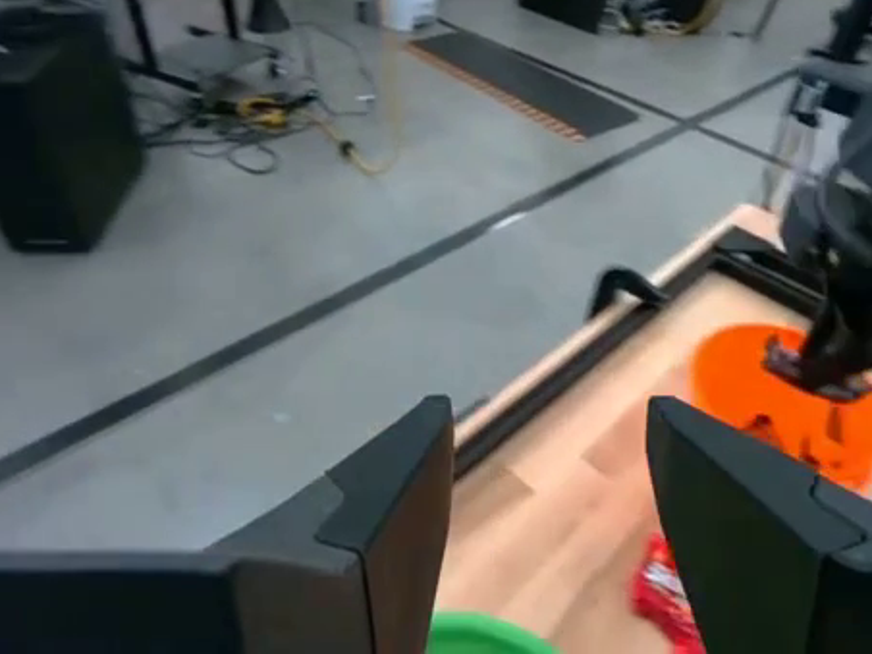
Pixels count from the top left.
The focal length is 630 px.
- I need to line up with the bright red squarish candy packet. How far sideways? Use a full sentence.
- To be in line with the bright red squarish candy packet, the fingertips should slide 4.1 inches to the right.
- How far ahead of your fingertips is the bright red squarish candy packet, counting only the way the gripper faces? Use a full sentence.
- The forward offset of the bright red squarish candy packet from the gripper's fingertips along the tool axis is 9.8 inches.
